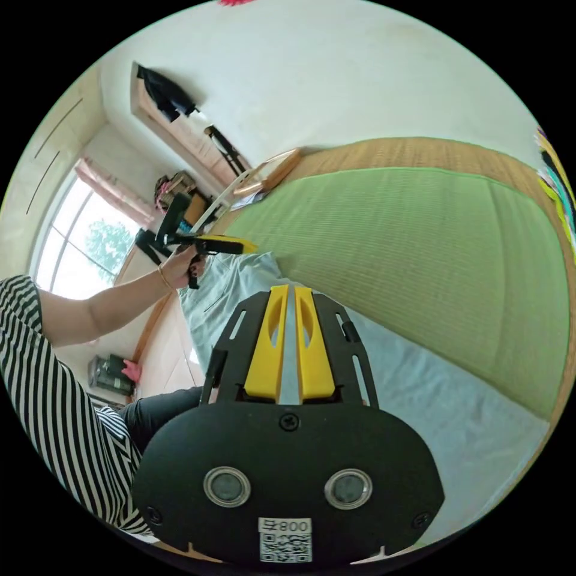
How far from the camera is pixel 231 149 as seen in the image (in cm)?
116.2

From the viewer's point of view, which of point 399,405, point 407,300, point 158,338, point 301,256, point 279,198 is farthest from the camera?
point 158,338

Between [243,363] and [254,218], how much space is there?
2.805 ft

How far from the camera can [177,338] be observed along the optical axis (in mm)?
2151

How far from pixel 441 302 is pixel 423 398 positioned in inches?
6.30

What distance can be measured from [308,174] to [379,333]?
2.683ft

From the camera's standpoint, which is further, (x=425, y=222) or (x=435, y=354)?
(x=425, y=222)

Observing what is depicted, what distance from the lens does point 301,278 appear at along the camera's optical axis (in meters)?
0.439

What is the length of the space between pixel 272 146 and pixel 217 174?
143.5 centimetres

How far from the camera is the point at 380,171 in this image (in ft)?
1.509

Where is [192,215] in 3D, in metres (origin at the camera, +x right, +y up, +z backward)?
(-1.725, 1.375, -2.486)

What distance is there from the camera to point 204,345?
0.474 meters

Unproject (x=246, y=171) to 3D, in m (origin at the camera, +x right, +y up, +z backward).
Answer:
(-0.371, 1.033, -1.184)

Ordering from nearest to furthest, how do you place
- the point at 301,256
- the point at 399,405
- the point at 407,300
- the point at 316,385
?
the point at 316,385 → the point at 399,405 → the point at 407,300 → the point at 301,256

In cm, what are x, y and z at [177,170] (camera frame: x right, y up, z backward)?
(-193.1, 209.9, -202.3)

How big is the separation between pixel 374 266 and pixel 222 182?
2663 millimetres

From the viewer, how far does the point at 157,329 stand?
2941 millimetres

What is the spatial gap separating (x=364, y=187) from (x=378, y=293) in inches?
15.49

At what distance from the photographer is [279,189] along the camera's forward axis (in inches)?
31.97

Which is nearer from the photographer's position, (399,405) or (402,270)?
(399,405)

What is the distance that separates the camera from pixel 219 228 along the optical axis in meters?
1.041

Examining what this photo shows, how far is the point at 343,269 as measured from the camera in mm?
379

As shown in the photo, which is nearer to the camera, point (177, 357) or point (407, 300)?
point (407, 300)
